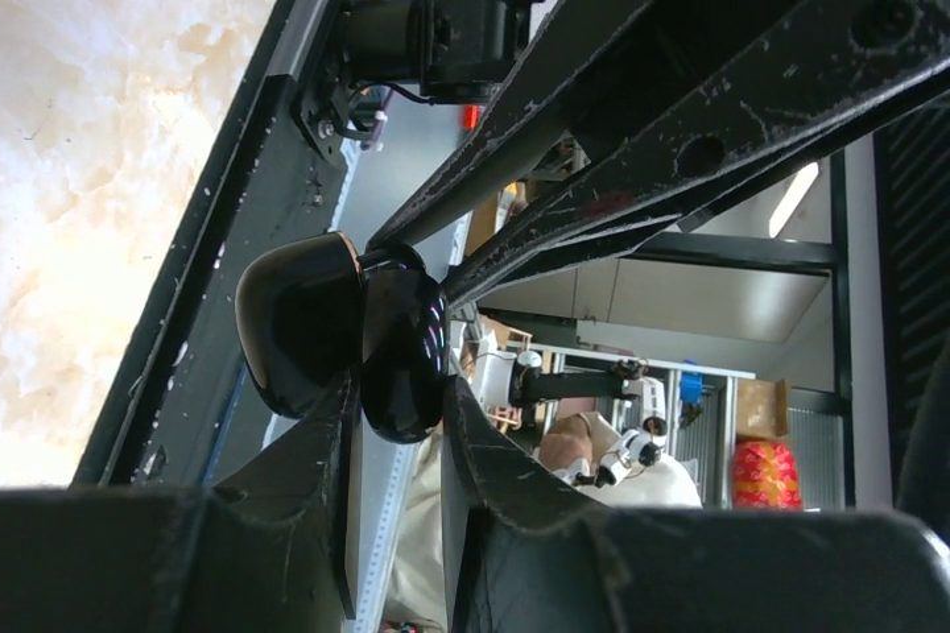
### Planning a pinch grasp on the cardboard box near 761,396: how wide is it (cm)?
Roughly 29 cm

### Say the depth of the cardboard box near 761,396. (in cm)
Roughly 355 cm

